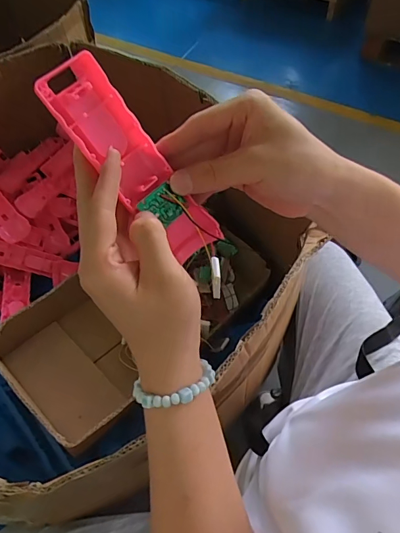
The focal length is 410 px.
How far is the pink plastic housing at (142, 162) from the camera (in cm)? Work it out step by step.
Opposite edges: (58, 67), (195, 252)
True size ≈ 16.0 cm
Size in pixels = sqrt((195 - 58)^2 + (252 - 67)^2) = 230 px
Depth = focal length * true size / size in pixels = 410 * 16.0 / 230 = 28.5 cm
